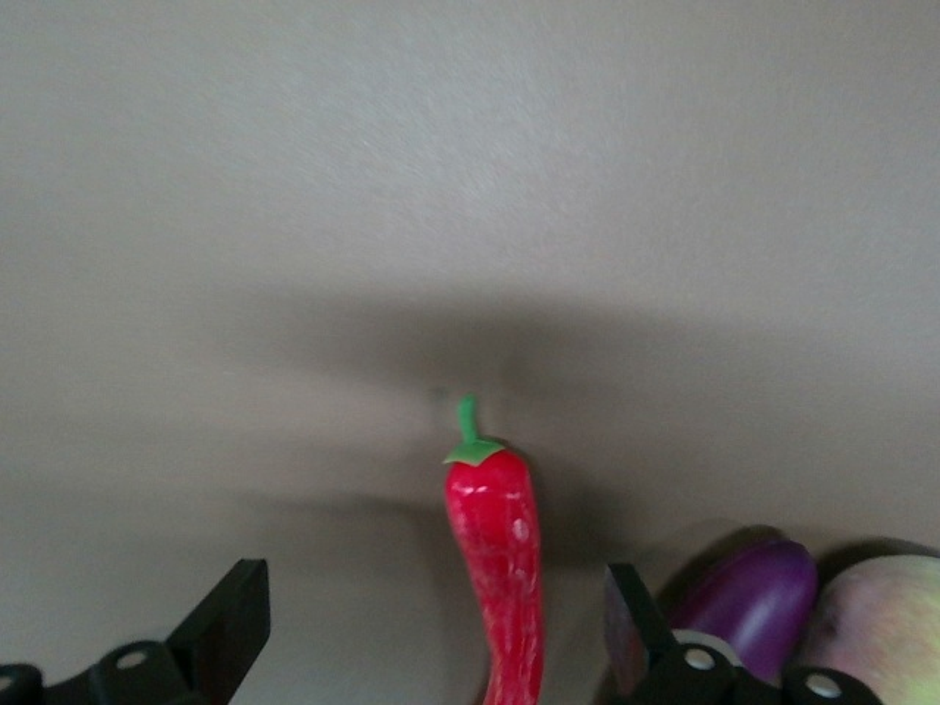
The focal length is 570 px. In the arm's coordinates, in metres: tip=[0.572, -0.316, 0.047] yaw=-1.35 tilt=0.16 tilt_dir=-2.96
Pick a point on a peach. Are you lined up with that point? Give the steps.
Peach: pixel (881, 623)
Where the gripper would land: (446, 499)
Gap right in the image ≈ 0.143 m
Gap up in the image ≈ -0.031 m
Image right, in the arm's axes = (cos(yaw), sin(yaw)) = (cos(-1.35), sin(-1.35)) = (0.219, -0.976)
Image up, in the arm's axes = (-sin(yaw), cos(yaw)) = (0.976, 0.219)
Move = gap right · image right + gap up · image up = 0.143 · (0.219, -0.976) + (-0.031) · (0.976, 0.219) = (0.001, -0.146) m
New position = tip + move = (0.572, -0.316) + (0.001, -0.146) = (0.573, -0.462) m
Distance to move = √(0.001² + (-0.146)²) = 0.146 m
Lined up (within 0.02 m)? 0.146 ≥ 0.02, so no
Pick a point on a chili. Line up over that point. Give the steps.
Chili: pixel (497, 566)
Where the gripper would land: (446, 499)
Gap right in the image ≈ 0.017 m
Gap up in the image ≈ -0.023 m
Image right, in the arm's axes = (cos(yaw), sin(yaw)) = (cos(-1.35), sin(-1.35)) = (0.219, -0.976)
Image up, in the arm's axes = (-sin(yaw), cos(yaw)) = (0.976, 0.219)
Move = gap right · image right + gap up · image up = 0.017 · (0.219, -0.976) + (-0.023) · (0.976, 0.219) = (-0.019, -0.022) m
New position = tip + move = (0.572, -0.316) + (-0.019, -0.022) = (0.553, -0.338) m
Distance to move = √((-0.019)² + (-0.022)²) = 0.029 m
Already lined up (within 0.02 m)? 0.029 ≥ 0.02, so no
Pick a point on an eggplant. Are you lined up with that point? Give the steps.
Eggplant: pixel (751, 597)
Where the gripper would land: (446, 499)
Gap right in the image ≈ 0.109 m
Gap up in the image ≈ -0.033 m
Image right, in the arm's axes = (cos(yaw), sin(yaw)) = (cos(-1.35), sin(-1.35)) = (0.219, -0.976)
Image up, in the arm's axes = (-sin(yaw), cos(yaw)) = (0.976, 0.219)
Move = gap right · image right + gap up · image up = 0.109 · (0.219, -0.976) + (-0.033) · (0.976, 0.219) = (-0.008, -0.114) m
New position = tip + move = (0.572, -0.316) + (-0.008, -0.114) = (0.564, -0.430) m
Distance to move = √((-0.008)² + (-0.114)²) = 0.114 m
Lined up (within 0.02 m)? 0.114 ≥ 0.02, so no
